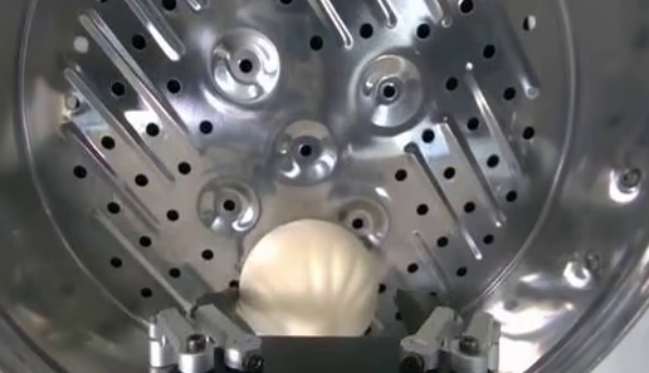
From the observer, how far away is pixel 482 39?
0.695 ft

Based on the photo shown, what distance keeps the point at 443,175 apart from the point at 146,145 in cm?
15.8

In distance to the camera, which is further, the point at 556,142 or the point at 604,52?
the point at 556,142

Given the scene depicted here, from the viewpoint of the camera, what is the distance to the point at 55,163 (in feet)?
0.655

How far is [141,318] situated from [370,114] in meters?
0.171

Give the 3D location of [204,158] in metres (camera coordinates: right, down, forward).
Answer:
(-0.063, -0.014, 0.212)

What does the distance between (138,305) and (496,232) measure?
210 mm

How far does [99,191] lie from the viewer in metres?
0.210

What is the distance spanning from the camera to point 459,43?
0.211 m

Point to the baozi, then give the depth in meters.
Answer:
[307, 281], 0.224 meters

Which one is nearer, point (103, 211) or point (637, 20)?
point (637, 20)

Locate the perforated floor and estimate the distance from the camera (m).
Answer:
(307, 106), 0.210 m

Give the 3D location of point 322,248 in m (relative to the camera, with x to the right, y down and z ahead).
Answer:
(-0.002, 0.034, 0.229)

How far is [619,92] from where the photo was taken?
195mm

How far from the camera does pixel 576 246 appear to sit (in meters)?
0.212

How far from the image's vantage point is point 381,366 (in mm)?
145

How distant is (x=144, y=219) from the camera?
218 millimetres

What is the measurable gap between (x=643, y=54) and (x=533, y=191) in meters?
0.082
